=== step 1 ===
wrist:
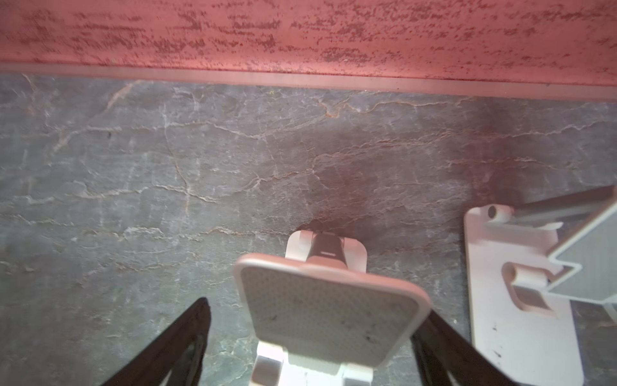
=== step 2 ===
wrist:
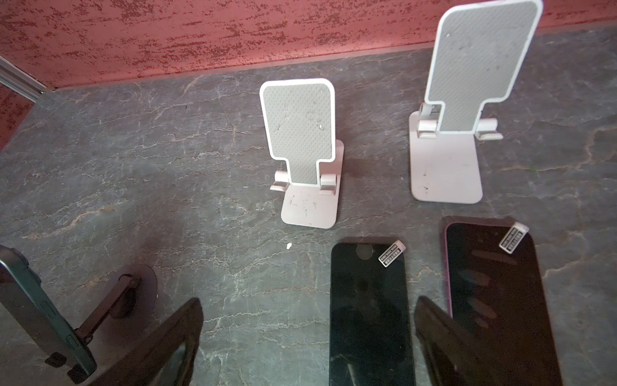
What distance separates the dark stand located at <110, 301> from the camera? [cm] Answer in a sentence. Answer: From the lens, the dark stand located at <110, 301> is about 24.6cm away.
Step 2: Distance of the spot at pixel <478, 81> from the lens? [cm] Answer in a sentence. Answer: Measured from the camera, the spot at pixel <478, 81> is 18.5cm away.
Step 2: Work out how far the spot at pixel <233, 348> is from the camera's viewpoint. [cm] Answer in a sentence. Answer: As far as I can tell, the spot at pixel <233, 348> is 22.3cm from the camera.
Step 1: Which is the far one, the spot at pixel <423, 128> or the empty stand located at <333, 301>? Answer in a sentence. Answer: Of the spot at pixel <423, 128> and the empty stand located at <333, 301>, the one farther from the camera is the spot at pixel <423, 128>.
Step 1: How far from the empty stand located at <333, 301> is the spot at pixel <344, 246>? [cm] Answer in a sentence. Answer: From the spot at pixel <344, 246> to the empty stand located at <333, 301> it is 11.4cm.
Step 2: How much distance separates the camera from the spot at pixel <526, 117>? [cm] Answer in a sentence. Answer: The distance between the lens and the spot at pixel <526, 117> is 24.8cm.
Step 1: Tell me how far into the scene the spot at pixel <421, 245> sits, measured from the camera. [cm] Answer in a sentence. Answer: From the lens, the spot at pixel <421, 245> is about 18.2cm away.
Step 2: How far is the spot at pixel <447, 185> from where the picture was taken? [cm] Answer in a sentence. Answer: As far as I can tell, the spot at pixel <447, 185> is 23.2cm from the camera.
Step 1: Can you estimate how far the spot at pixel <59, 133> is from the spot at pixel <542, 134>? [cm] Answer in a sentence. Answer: The distance of the spot at pixel <542, 134> from the spot at pixel <59, 133> is about 50.2cm.
